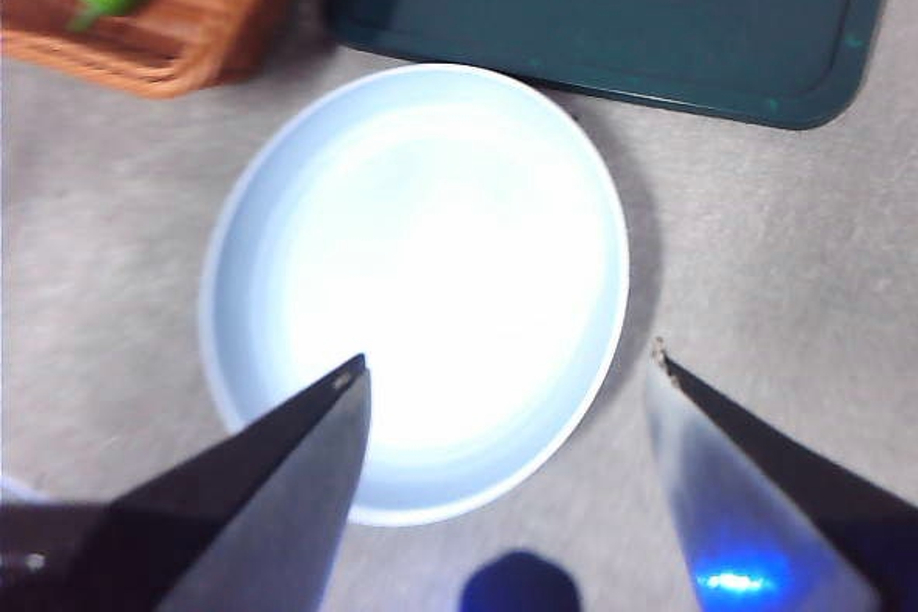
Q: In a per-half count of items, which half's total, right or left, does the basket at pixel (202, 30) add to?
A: Left
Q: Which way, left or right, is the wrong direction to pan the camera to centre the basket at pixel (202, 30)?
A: Right
